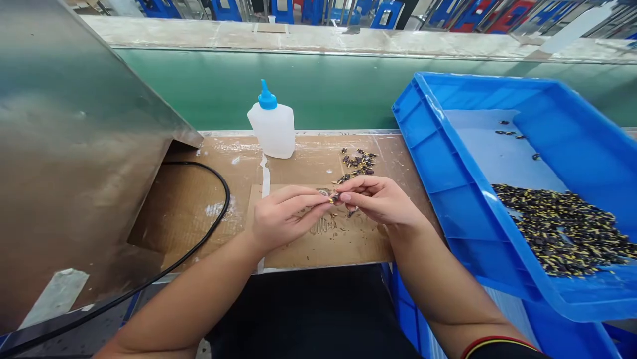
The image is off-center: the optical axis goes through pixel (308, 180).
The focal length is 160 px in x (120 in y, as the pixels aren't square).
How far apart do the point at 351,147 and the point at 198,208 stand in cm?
40.5

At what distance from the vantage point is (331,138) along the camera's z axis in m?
0.43

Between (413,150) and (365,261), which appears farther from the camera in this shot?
(413,150)

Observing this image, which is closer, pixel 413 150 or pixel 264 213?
pixel 264 213

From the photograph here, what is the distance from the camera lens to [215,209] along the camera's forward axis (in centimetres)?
32.2

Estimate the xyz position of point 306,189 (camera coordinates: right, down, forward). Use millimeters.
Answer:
(-3, 17, 225)

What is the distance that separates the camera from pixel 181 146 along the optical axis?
1.284 feet

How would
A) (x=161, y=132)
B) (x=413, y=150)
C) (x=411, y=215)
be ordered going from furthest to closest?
1. (x=413, y=150)
2. (x=161, y=132)
3. (x=411, y=215)

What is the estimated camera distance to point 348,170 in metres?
0.38

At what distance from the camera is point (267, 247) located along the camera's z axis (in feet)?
0.69

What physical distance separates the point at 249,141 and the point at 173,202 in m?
0.25

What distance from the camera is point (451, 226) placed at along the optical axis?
1.030ft

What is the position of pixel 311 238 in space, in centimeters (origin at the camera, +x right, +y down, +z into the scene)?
(0.6, 14.7, 30.0)

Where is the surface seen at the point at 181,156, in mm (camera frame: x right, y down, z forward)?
(-308, -78, 377)

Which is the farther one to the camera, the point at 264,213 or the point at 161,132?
the point at 161,132

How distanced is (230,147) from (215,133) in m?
0.09

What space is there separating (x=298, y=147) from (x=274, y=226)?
11.47 inches

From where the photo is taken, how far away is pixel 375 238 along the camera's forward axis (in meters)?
0.31

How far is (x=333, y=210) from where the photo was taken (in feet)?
1.07

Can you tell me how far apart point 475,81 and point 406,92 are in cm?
18.0

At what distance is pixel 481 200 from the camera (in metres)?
0.25

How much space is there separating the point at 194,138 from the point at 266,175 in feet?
0.70

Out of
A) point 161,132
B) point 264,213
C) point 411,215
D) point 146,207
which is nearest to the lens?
point 264,213
